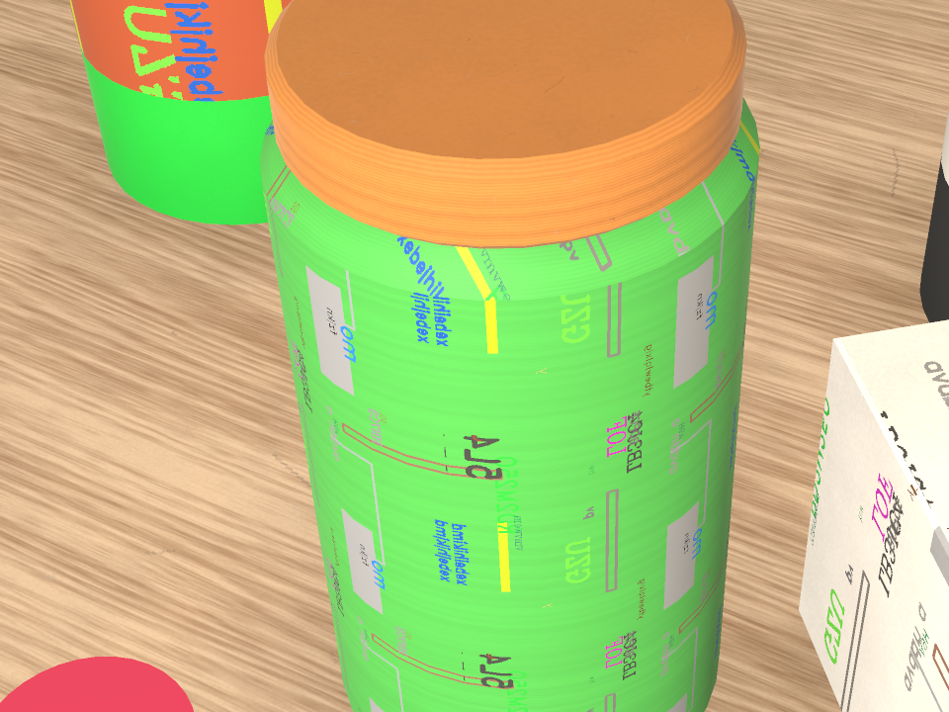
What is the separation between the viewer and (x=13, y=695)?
0.230 meters

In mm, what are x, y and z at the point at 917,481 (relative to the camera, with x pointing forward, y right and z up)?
(271, 72, -20)

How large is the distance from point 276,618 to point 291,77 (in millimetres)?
152

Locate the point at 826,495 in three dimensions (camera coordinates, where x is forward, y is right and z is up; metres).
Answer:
(0.317, 0.067, -0.026)

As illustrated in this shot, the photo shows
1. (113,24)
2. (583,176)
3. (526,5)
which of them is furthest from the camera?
(113,24)

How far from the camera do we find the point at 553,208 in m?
0.223

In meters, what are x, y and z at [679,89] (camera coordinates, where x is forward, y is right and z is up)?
(0.230, 0.028, 0.037)

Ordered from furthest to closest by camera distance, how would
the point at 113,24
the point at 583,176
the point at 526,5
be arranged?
the point at 113,24, the point at 526,5, the point at 583,176

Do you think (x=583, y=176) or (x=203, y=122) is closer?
(x=583, y=176)

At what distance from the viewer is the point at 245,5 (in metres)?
0.414

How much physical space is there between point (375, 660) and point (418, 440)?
0.214 ft

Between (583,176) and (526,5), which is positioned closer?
(583,176)

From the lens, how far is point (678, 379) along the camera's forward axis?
0.824 feet

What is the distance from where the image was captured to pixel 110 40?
0.431m

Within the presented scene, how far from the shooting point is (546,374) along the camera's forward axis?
239mm

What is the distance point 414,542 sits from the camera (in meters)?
0.269

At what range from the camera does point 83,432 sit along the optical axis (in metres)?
0.400

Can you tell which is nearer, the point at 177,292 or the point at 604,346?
the point at 604,346

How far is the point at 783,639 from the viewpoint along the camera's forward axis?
0.345 meters

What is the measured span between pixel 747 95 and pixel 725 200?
0.858 feet

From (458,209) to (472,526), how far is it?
0.195 feet

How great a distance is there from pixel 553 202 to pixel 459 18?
0.131 ft

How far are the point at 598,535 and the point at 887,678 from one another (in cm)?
7.1
